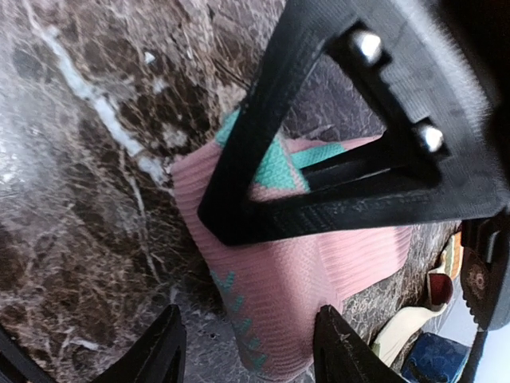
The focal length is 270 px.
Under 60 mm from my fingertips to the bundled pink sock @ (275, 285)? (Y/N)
Y.
